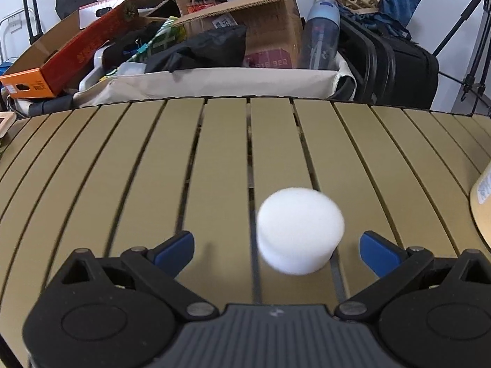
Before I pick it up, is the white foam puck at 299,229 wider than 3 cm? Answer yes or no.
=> Yes
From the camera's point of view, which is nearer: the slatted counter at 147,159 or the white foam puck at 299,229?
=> The white foam puck is in front.
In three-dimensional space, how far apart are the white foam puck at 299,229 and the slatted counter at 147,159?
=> 18.0 cm or so.
